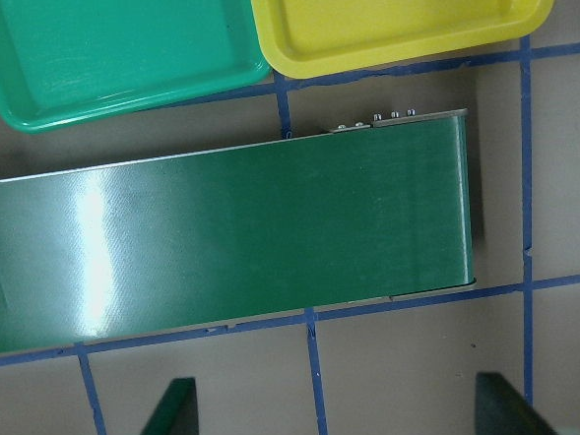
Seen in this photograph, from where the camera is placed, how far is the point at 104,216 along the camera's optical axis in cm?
38.5

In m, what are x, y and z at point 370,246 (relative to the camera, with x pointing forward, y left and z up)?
(0.396, -0.070, -0.025)

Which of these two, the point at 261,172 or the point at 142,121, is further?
the point at 142,121

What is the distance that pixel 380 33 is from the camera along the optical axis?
0.420 metres

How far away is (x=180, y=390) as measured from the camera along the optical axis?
135mm

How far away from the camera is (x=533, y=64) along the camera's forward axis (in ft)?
1.420

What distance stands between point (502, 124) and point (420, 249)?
159 mm

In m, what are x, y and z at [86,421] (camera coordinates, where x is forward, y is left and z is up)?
(0.507, 0.225, -0.226)

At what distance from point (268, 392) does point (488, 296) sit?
26.2cm

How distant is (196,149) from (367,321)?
0.252 metres

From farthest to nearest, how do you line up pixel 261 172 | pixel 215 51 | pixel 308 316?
pixel 308 316 > pixel 215 51 > pixel 261 172

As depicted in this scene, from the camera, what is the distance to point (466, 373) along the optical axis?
20.00 inches

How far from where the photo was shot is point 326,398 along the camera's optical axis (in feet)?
1.672

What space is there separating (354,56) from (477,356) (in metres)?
0.348

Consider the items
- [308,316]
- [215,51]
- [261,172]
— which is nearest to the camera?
[261,172]

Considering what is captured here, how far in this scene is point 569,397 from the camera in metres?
0.521

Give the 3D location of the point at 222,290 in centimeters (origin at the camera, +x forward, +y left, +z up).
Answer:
(40.2, 5.9, -6.4)

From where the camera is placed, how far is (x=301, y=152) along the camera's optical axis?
1.234 ft

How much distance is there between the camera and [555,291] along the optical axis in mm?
489

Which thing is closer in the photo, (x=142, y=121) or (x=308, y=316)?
(x=142, y=121)

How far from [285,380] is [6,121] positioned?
0.372 metres

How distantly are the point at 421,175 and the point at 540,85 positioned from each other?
6.67 inches

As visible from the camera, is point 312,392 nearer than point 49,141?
No
